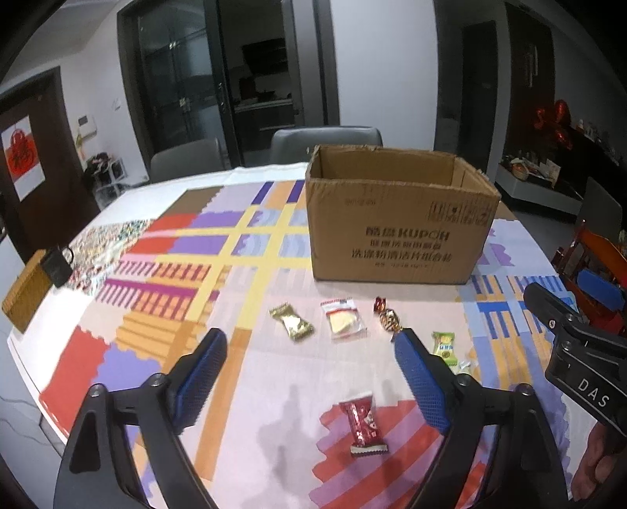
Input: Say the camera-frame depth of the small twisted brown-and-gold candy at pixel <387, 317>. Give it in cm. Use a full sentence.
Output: The small twisted brown-and-gold candy at pixel <387, 317> lies at roughly 26.6 cm from the camera.
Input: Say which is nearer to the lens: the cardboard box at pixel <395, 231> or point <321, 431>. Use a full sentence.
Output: Between the cardboard box at pixel <395, 231> and point <321, 431>, the one more in the foreground is point <321, 431>.
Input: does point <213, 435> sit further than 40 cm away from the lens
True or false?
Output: false
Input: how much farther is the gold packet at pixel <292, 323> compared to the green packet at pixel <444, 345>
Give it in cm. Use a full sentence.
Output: The difference in camera distance, the gold packet at pixel <292, 323> minus the green packet at pixel <444, 345>, is 5.1 cm.
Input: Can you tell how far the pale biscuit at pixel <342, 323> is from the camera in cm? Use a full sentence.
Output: In this image, the depth of the pale biscuit at pixel <342, 323> is roughly 27.6 cm.
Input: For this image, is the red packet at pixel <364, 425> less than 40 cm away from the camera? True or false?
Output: true
